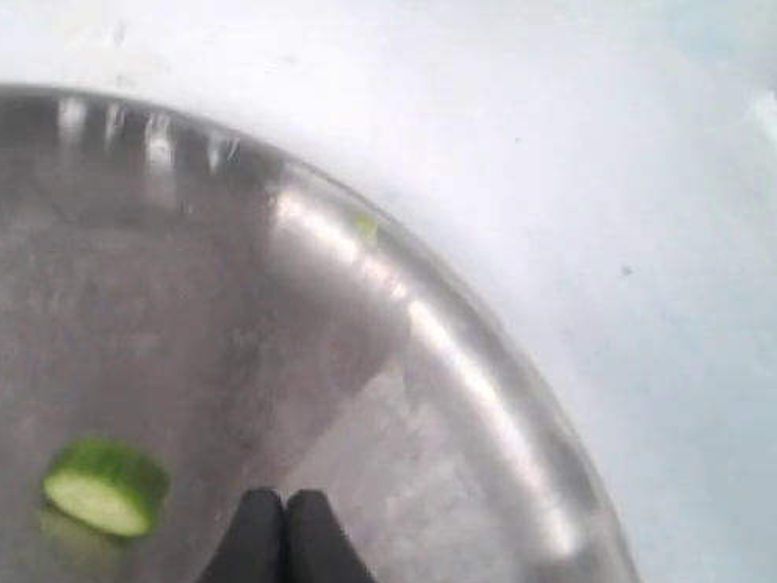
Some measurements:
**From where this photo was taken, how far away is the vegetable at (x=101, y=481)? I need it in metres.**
0.157 m

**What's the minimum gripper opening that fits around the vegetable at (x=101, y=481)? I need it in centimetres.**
2.4 cm

